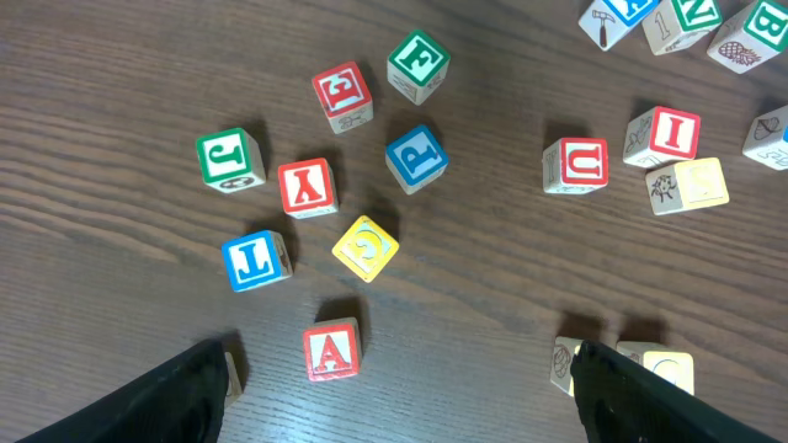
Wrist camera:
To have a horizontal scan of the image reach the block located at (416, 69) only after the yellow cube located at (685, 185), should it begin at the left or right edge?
right
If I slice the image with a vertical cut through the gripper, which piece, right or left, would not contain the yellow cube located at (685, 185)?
left
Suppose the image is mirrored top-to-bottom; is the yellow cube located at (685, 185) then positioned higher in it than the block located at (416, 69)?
yes
